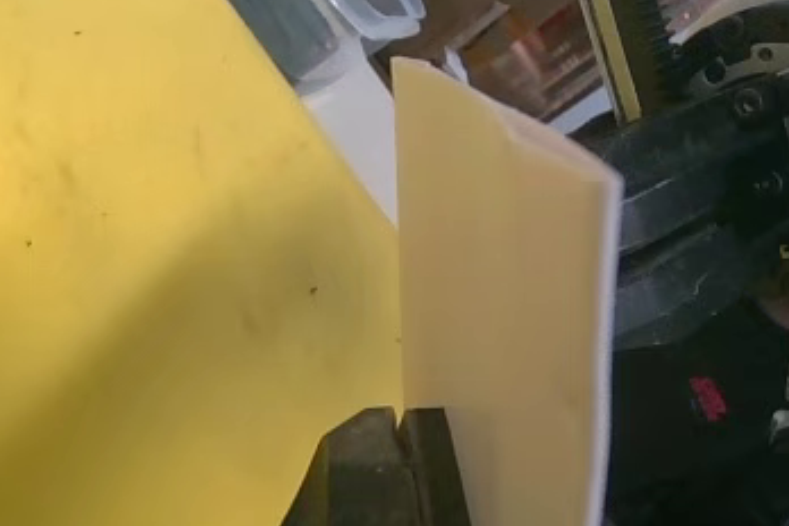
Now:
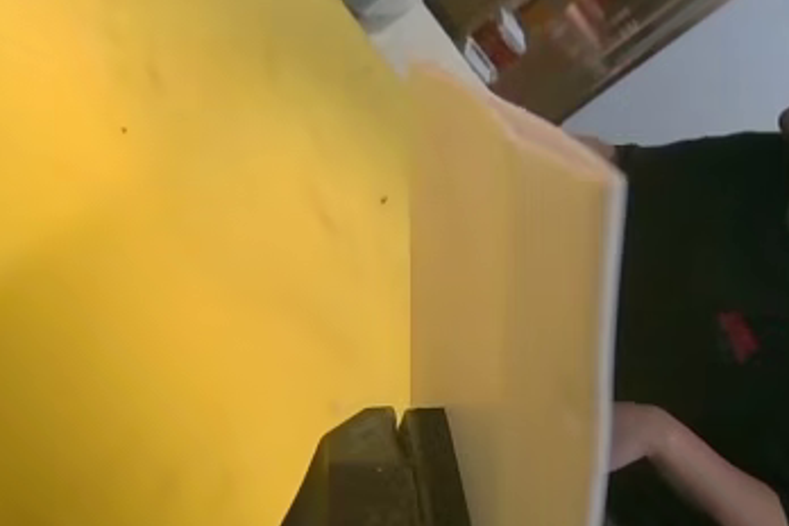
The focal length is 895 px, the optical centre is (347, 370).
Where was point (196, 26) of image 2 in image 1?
[120, 115]
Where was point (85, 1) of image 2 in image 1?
out of view
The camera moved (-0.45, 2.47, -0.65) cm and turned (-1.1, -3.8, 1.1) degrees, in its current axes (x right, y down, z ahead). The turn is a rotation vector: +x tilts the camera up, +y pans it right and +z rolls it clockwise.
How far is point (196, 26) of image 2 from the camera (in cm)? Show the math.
Same point in image 1: (120, 115)
Lens distortion: small
Without the rotation = (120, 115) rotated by (1.1, 3.8, -1.1) degrees = (176, 104)
Disparity in y = 104 - 26 = 78 px
Pixels from centre = 104 - 370 = -266 px
Depth = (focal length · move down - pixels from centre · move ahead) / disparity = (895 · 2.47 - (-266) · (-0.65)) / 78 = (2210.65 - 172.9) / 78 = 2037.75 / 78 = 26.1 cm
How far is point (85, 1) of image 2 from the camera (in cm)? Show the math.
Same point in image 1: out of view, so can't triangulate
Estimated depth ≈ 21.9 cm
